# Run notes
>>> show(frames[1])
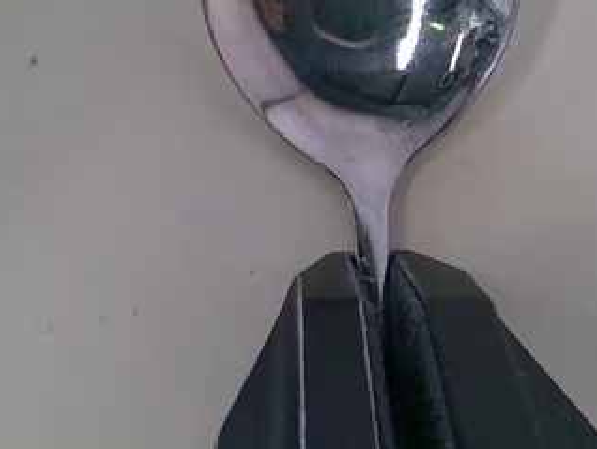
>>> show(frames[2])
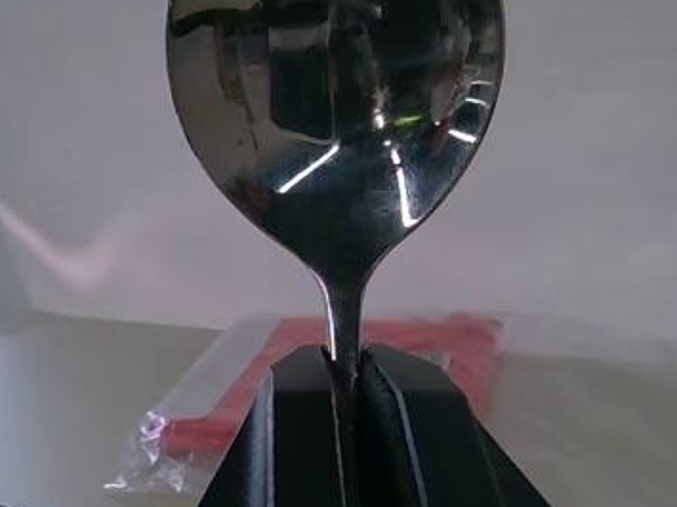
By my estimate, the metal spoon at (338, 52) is 107 millimeters from the camera.
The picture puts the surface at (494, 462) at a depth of 71 millimeters.
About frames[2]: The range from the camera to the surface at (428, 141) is 110 millimeters.
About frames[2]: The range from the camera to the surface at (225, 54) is 109 millimeters.
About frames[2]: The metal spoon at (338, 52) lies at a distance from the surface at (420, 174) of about 20 millimeters.
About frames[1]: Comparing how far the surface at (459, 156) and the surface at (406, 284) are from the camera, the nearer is the surface at (406, 284).
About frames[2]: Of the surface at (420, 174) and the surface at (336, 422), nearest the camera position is the surface at (336, 422).
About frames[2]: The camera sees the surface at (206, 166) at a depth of 111 millimeters.
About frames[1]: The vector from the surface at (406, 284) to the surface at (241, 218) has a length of 32 millimeters.
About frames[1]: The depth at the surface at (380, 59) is 98 millimeters.
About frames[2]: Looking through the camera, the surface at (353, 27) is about 106 millimeters away.
